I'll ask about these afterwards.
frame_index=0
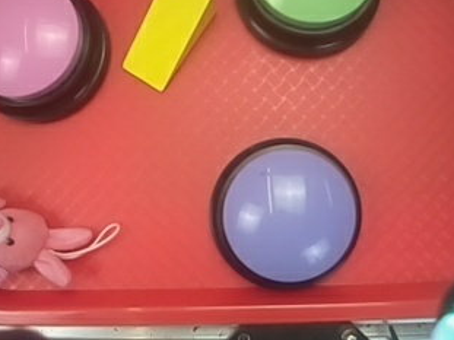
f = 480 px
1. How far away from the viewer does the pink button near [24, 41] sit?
26.8 cm
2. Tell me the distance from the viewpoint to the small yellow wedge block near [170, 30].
28.0 cm
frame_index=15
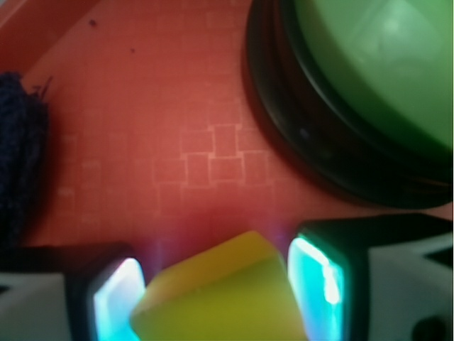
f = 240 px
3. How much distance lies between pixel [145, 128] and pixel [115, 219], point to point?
2.8 cm
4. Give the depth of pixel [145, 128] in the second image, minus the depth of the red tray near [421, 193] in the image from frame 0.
-21.0 cm
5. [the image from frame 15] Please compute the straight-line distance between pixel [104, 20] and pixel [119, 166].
5.1 cm
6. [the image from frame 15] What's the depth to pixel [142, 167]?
6.8 cm
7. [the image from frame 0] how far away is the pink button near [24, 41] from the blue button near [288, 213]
17.2 cm
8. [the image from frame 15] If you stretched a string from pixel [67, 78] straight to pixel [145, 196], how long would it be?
4.7 cm
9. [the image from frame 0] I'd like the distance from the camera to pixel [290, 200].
24.6 cm
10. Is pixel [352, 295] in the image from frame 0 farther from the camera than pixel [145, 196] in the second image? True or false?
true
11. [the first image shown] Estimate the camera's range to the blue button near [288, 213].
24.5 cm
